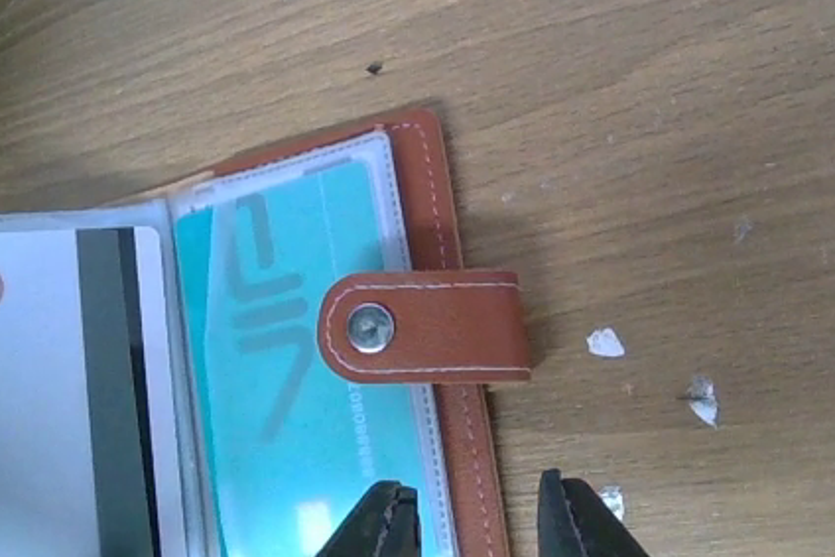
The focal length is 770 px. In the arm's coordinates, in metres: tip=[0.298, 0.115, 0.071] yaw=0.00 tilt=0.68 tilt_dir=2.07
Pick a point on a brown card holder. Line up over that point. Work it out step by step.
Brown card holder: at (469, 479)
Where the gripper would land: (593, 461)
Gap right in the picture ≈ -0.024 m
Gap up in the picture ≈ -0.003 m
Picture right, in the arm's axes = (cos(yaw), sin(yaw)) = (cos(0.00), sin(0.00)) = (1.000, 0.000)
Picture up, in the arm's axes = (-sin(yaw), cos(yaw)) = (0.000, 1.000)
Move = gap right × picture right + gap up × picture up = -0.024 × (1.000, 0.000) + (-0.003) × (0.000, 1.000) = (-0.024, -0.003) m
Target = tip + move = (0.298, 0.115) + (-0.024, -0.003) = (0.274, 0.112) m
Distance to move = √((-0.024)² + (-0.003)²) = 0.024 m
Lined up before moving (within 0.02 m)? 0.024 ≥ 0.02, so no
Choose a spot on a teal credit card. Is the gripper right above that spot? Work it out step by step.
Teal credit card: at (282, 416)
Where the gripper would land: (593, 461)
Gap right in the picture ≈ -0.066 m
Gap up in the picture ≈ 0.009 m
Picture right, in the arm's axes = (cos(yaw), sin(yaw)) = (cos(0.00), sin(0.00)) = (1.000, 0.000)
Picture up, in the arm's axes = (-sin(yaw), cos(yaw)) = (0.000, 1.000)
Move = gap right × picture right + gap up × picture up = -0.066 × (1.000, 0.000) + 0.009 × (0.000, 1.000) = (-0.066, 0.009) m
Target = tip + move = (0.298, 0.115) + (-0.066, 0.009) = (0.232, 0.124) m
Distance to move = √((-0.066)² + 0.009²) = 0.067 m
Lined up (within 0.02 m)? 0.067 ≥ 0.02, so no
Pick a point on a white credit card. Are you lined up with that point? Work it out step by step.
White credit card: at (0, 437)
Where the gripper would land: (593, 461)
Gap right in the picture ≈ -0.122 m
Gap up in the picture ≈ 0.005 m
Picture right, in the arm's axes = (cos(yaw), sin(yaw)) = (cos(0.00), sin(0.00)) = (1.000, 0.000)
Picture up, in the arm's axes = (-sin(yaw), cos(yaw)) = (0.000, 1.000)
Move = gap right × picture right + gap up × picture up = -0.122 × (1.000, 0.000) + 0.005 × (0.000, 1.000) = (-0.122, 0.005) m
Target = tip + move = (0.298, 0.115) + (-0.122, 0.005) = (0.176, 0.120) m
Distance to move = √((-0.122)² + 0.005²) = 0.122 m
Lined up (within 0.02 m)? 0.122 ≥ 0.02, so no
